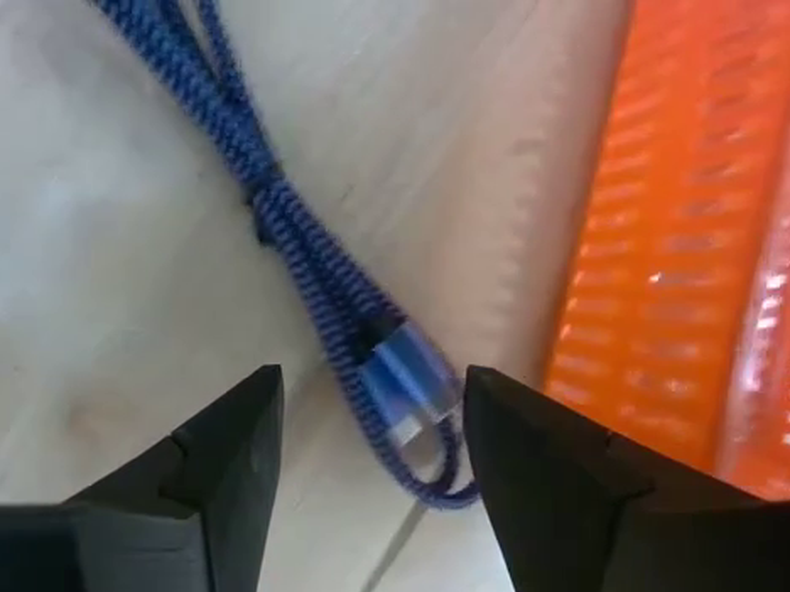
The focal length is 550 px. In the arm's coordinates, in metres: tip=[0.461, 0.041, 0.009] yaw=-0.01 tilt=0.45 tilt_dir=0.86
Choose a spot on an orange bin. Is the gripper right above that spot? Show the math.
Orange bin: pixel (706, 253)
Spot straight below the gripper: (369, 388)
Error right in the image ≈ 0.054 m
Error up in the image ≈ 0.029 m
Image right, in the arm's axes = (cos(yaw), sin(yaw)) = (cos(-0.01), sin(-0.01)) = (1.000, -0.010)
Image up, in the arm's axes = (-sin(yaw), cos(yaw)) = (0.010, 1.000)
Move = error right × image right + error up × image up = 0.054 × (1.000, -0.010) + 0.029 × (0.010, 1.000) = (0.054, 0.028) m
Target = tip + move = (0.461, 0.041) + (0.054, 0.028) = (0.515, 0.069) m
Distance to move = √(0.054² + 0.028²) = 0.061 m
Lined up (within 0.02 m)? 0.061 ≥ 0.02, so no
